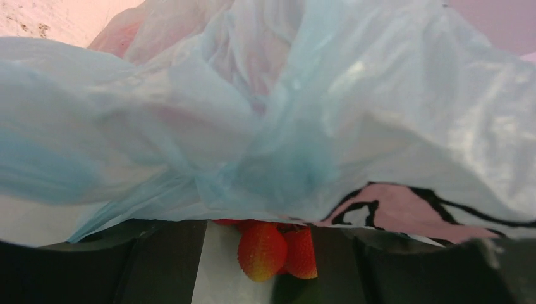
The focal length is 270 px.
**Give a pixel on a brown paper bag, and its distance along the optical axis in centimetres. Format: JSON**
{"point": null, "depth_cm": null}

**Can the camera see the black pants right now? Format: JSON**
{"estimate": false}

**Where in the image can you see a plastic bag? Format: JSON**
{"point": [284, 120]}

